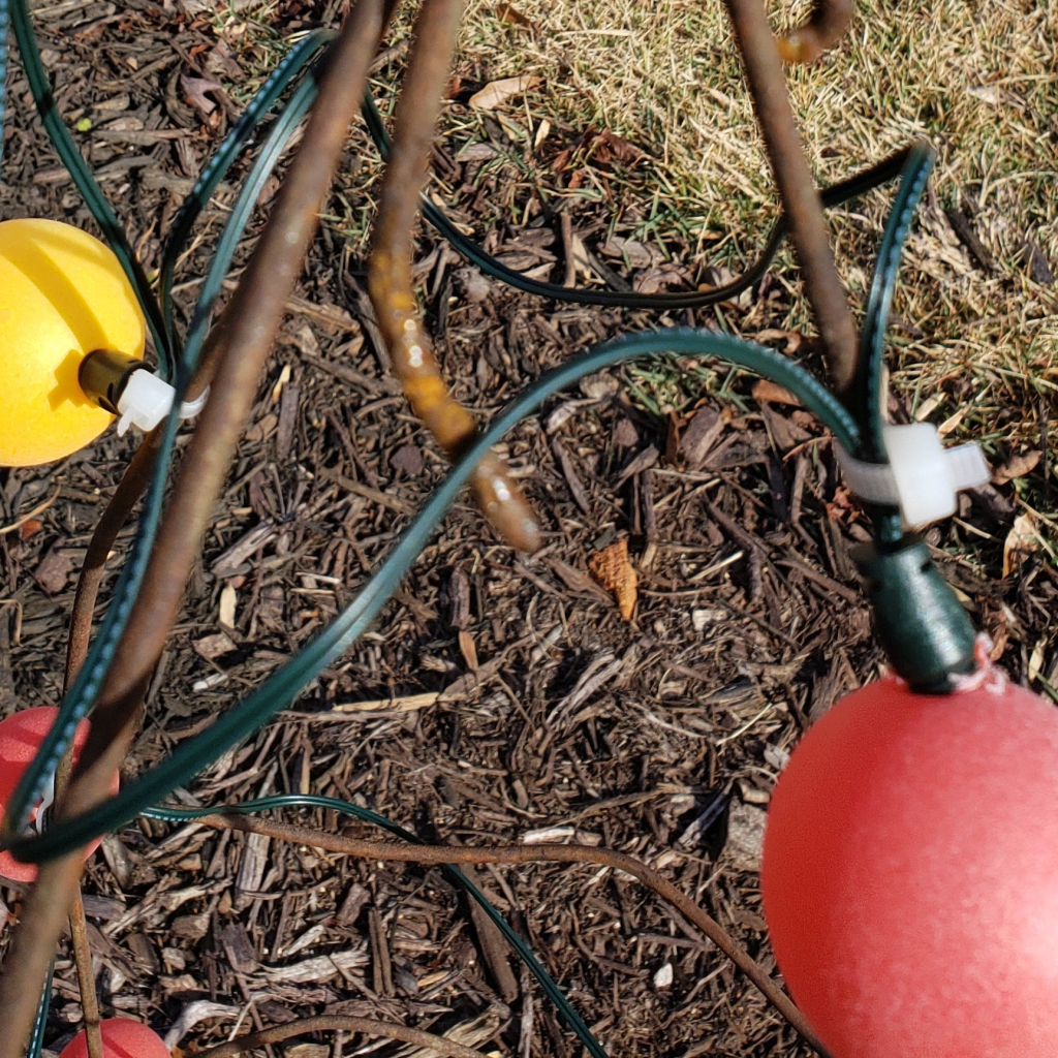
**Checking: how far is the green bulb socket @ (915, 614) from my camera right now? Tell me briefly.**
0.354 metres or so.

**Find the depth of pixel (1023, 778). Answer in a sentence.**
Its depth is about 0.347 metres.

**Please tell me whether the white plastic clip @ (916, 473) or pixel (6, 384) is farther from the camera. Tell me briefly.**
pixel (6, 384)

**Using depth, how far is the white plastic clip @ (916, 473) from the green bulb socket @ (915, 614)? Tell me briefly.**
roughly 0.033 metres

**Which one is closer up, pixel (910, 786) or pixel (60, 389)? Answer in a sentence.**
I'd say pixel (910, 786).

